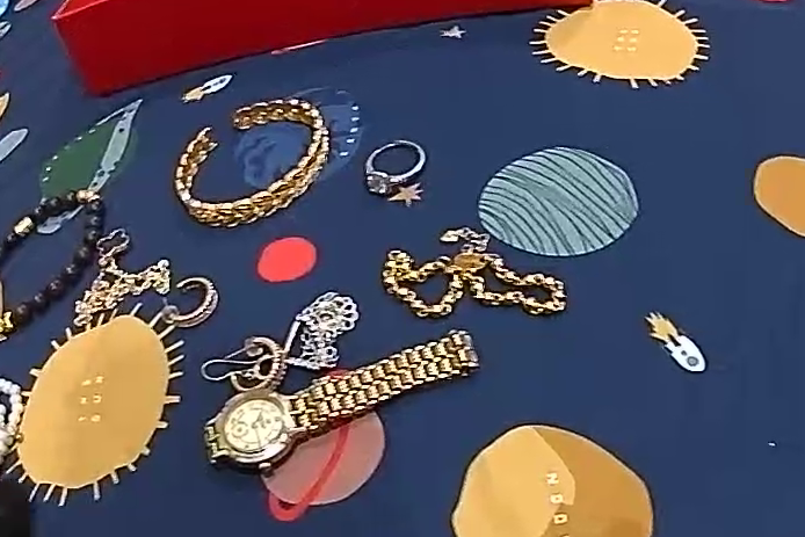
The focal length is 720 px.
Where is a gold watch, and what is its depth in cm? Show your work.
Position in the image: (265, 422)
Opposite edges: (207, 447), (431, 341)
Span in the image = √((431 - 207)² + (447 - 341)²) = 248 px
Real span ≈ 6.8 cm
Distance from the camera = focal length · real span / span in the image = 720 · 6.8 / 248 = 19.7 cm
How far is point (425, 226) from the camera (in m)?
0.222
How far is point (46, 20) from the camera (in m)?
0.370
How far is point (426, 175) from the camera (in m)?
0.235
